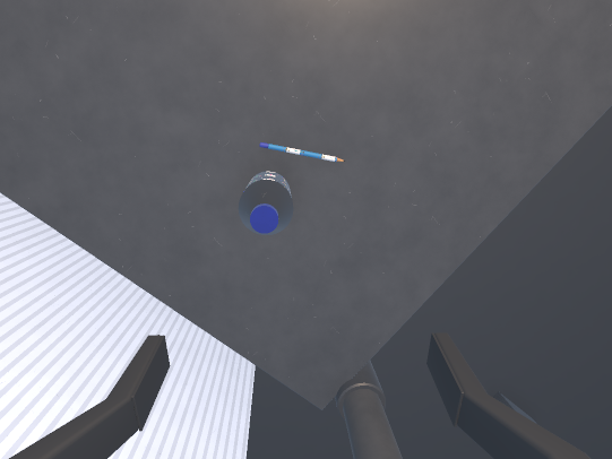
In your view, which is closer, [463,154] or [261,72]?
[261,72]

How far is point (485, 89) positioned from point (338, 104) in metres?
0.228

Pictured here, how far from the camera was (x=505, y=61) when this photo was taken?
0.589 metres

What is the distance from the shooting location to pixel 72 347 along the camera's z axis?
77.8 centimetres

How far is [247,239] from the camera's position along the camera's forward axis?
62.5 cm

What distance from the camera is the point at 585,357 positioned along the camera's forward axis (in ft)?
5.872

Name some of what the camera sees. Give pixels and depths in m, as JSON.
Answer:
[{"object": "bottle", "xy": [266, 197], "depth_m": 0.437}, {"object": "pen", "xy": [300, 152], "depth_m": 0.592}]

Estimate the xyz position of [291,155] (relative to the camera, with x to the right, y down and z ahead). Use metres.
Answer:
(-0.023, -0.113, 0.600)

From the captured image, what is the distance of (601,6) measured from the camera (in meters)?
0.580

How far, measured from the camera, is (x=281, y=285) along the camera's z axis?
0.648m

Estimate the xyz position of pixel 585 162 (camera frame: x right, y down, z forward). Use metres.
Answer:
(1.131, -0.270, 1.567)

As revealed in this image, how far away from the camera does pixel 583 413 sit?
1865 mm

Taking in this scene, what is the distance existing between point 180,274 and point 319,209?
0.817 ft

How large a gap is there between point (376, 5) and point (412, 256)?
384 millimetres

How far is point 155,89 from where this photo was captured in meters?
0.565

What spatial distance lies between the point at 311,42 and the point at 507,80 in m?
0.304
